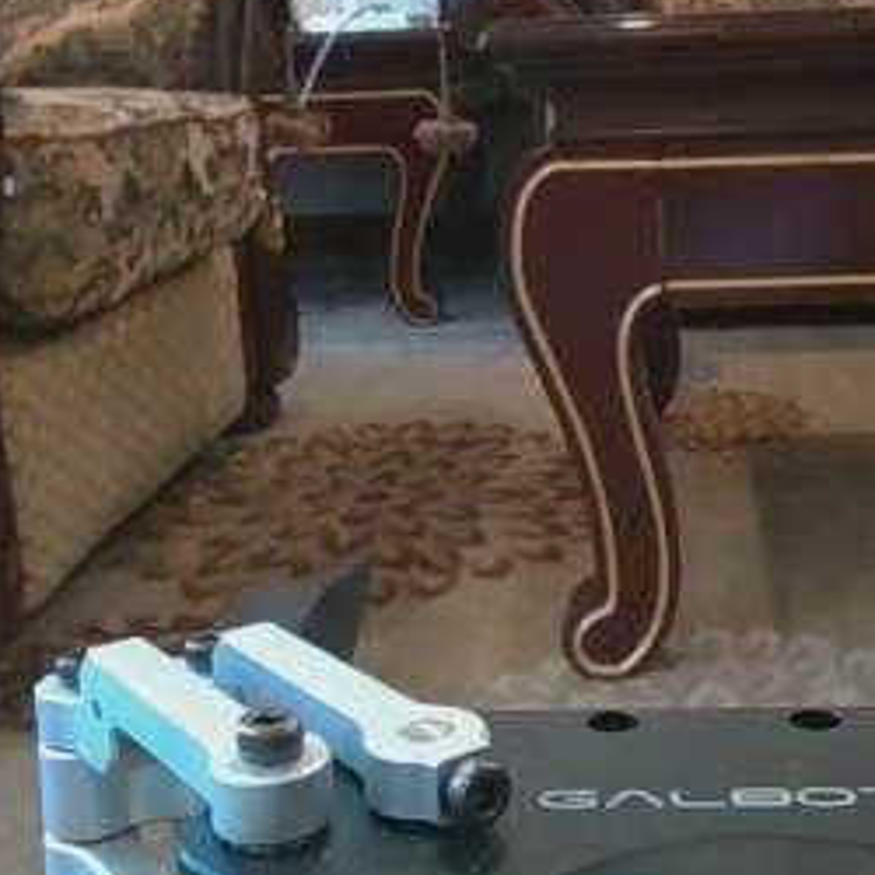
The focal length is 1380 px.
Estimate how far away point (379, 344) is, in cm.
226.2
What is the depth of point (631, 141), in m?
1.013
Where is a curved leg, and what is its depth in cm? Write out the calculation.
Location: (593, 316)
Edges: (574, 173), (636, 669)
Apparent span = √((636 - 574)² + (669 - 173)²) = 500 px
True span ≈ 39.8 cm
Depth = focal length · true span / apparent span = 1380 · 39.8 / 500 = 109.8 cm
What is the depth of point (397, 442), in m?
1.733
